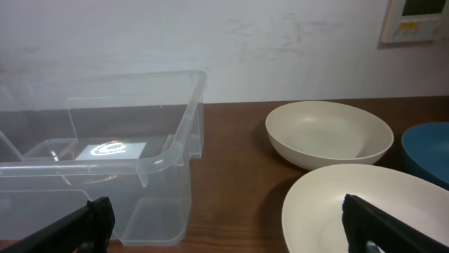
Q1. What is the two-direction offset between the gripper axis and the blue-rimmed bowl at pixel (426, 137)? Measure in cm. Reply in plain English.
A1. It's 32.8 centimeters to the right and 9.8 centimeters down.

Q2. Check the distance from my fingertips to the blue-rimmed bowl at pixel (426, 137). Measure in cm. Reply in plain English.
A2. Roughly 42.7 centimeters.

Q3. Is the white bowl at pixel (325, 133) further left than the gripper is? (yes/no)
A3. no

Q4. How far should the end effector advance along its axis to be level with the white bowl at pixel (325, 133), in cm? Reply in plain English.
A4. 33.2 centimeters or so.

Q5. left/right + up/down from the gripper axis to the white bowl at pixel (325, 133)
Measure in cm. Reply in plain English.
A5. To center the white bowl at pixel (325, 133) on the tool axis, the gripper moves 20.1 centimeters to the right and 13.0 centimeters down.

